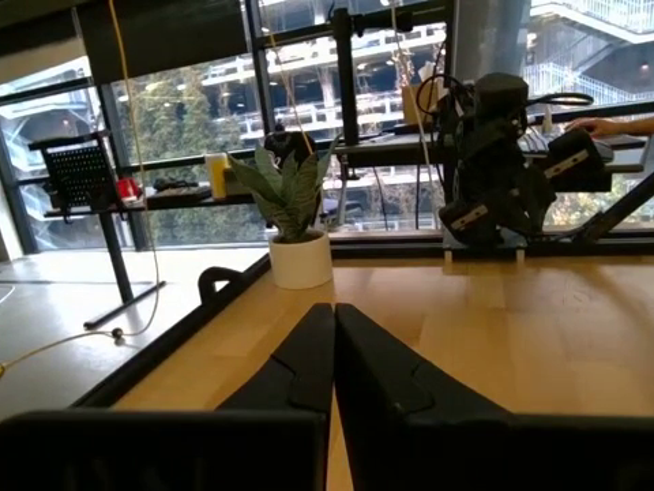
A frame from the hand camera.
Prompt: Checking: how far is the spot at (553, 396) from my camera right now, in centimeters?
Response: 39.4 cm.

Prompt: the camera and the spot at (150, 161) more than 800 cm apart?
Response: No.

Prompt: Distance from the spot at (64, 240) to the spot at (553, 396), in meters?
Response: 4.906 m.

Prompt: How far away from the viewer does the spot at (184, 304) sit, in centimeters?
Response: 298.8 cm.

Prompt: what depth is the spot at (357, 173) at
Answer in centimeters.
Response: 139.2 cm.

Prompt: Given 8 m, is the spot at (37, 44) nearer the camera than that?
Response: Yes.

